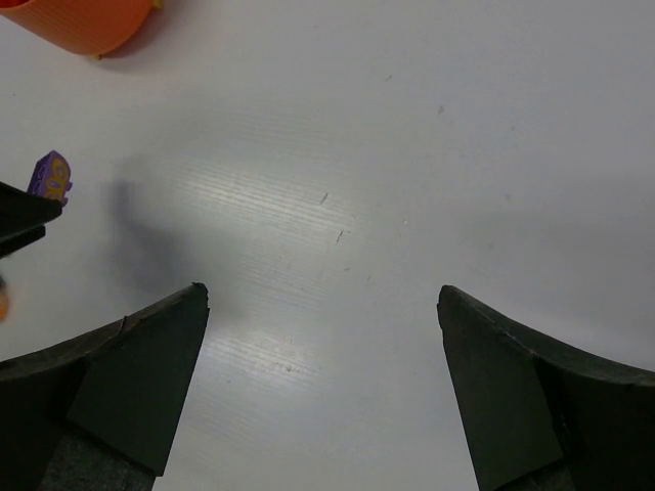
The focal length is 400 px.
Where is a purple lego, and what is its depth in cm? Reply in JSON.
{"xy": [51, 183], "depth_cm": 33.7}
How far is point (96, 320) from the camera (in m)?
0.400
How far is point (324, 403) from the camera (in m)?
0.335
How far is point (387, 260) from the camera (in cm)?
33.1
